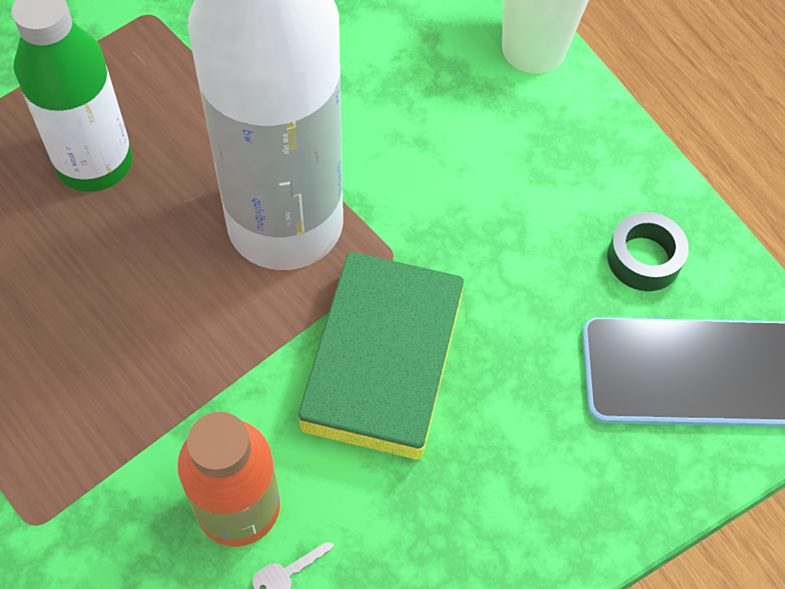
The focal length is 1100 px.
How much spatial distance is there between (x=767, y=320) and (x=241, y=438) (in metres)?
0.352

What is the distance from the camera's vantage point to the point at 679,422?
0.652 metres

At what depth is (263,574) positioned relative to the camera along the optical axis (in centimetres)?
60.3

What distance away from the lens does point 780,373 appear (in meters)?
0.665

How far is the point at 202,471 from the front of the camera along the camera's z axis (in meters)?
0.537

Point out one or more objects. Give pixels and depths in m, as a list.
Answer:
- bottle (229, 479): 0.542 m

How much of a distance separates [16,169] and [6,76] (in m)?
0.081

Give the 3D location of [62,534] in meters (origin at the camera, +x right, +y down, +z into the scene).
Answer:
(-0.185, 0.134, 0.614)

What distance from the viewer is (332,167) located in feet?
2.077

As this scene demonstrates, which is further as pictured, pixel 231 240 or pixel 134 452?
pixel 231 240

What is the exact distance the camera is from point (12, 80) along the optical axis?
2.514 feet

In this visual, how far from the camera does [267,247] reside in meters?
0.676

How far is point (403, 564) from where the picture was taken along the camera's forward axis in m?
0.612

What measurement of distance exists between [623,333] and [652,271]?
0.144 ft

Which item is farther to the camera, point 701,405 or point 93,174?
point 93,174

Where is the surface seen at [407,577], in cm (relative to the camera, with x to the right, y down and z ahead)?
(0.8, 15.7, 60.8)

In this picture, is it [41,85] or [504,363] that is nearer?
[41,85]

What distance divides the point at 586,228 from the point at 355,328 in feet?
0.580
